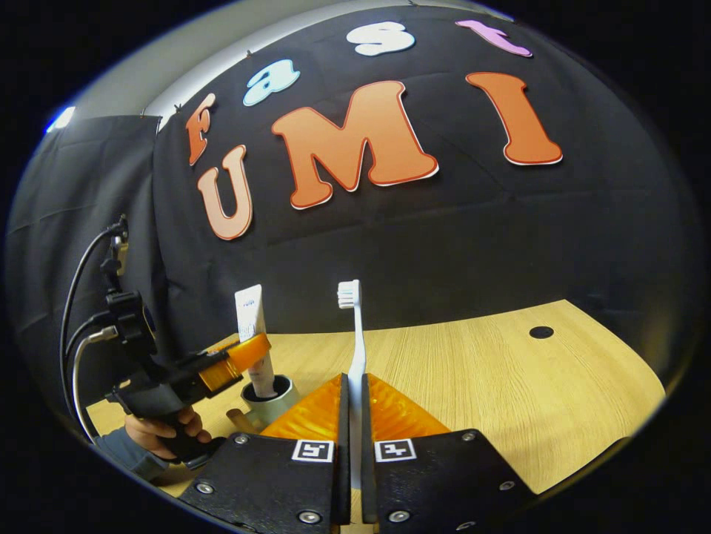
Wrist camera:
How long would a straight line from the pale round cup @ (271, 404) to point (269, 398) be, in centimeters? 2.8 cm.
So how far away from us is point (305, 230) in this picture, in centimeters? 59.6 cm.
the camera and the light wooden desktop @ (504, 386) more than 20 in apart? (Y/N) N.
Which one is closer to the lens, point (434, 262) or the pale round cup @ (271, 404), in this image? The pale round cup @ (271, 404).
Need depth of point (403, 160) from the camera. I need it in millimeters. 463 mm.
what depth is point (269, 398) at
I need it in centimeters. 25.7 cm.
